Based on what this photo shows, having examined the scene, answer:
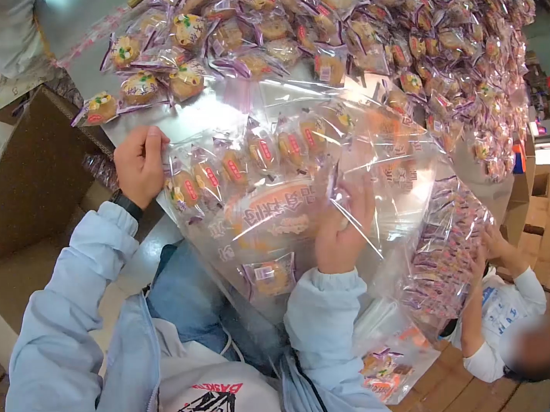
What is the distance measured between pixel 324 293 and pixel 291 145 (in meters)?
0.21

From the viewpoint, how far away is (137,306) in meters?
0.34

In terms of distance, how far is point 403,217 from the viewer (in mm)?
448

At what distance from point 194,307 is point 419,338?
1.888ft

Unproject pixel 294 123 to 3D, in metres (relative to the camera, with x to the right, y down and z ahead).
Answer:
(0.031, -0.126, 0.350)

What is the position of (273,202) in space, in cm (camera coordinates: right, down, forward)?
(-0.3, -0.6, 38.0)

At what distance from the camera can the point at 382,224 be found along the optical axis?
0.44 meters

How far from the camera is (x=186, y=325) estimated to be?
385mm

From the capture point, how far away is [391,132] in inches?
16.40

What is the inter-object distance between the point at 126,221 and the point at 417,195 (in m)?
0.55

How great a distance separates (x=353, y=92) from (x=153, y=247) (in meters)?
1.11

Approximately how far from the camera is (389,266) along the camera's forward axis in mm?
452

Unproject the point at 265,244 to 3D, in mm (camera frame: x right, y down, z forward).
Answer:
(-15, 62, 379)

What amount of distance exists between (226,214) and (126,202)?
0.15 m

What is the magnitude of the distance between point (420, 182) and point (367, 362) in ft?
1.36

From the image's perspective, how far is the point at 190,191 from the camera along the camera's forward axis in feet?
0.96

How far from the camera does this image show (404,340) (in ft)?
1.53

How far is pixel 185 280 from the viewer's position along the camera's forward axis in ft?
1.37
